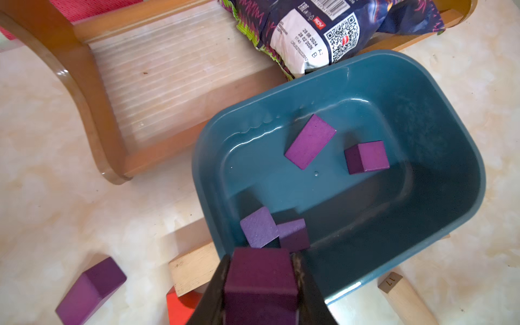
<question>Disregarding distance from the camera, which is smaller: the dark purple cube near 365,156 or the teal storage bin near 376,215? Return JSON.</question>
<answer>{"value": "dark purple cube"}</answer>
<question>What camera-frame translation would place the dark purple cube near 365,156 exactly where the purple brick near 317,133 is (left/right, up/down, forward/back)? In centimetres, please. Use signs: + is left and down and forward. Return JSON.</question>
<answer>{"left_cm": 5.3, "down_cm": -2.2, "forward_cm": -0.3}</answer>
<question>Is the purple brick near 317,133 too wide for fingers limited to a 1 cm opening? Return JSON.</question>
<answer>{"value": true}</answer>
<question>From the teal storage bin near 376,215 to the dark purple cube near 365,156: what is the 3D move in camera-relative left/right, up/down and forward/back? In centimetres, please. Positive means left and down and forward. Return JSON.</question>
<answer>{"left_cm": 2.3, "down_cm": -6.5, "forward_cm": -1.7}</answer>
